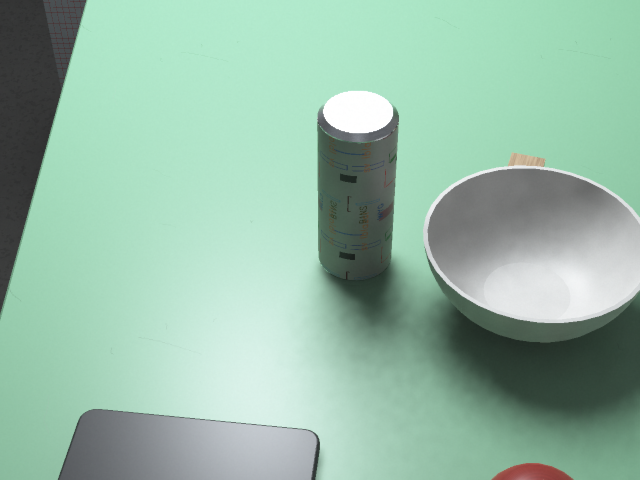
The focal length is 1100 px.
What's the camera depth reading for the bowl at (534, 252)?
Answer: The bowl at (534, 252) sits 0.798 m from the camera.
In terms of depth, which comes first from the camera: the point at (160, 174) or the point at (367, 156)?
Answer: The point at (160, 174) and the point at (367, 156) differ in depth, and the closer of them is the point at (367, 156).
Are the camera and the point at (325, 155) separated by more than 0.41 m? Yes or no?
Answer: Yes
How far is the can at (356, 184) from where the picture was taken?
Answer: The image puts the can at (356, 184) at a depth of 0.718 m.
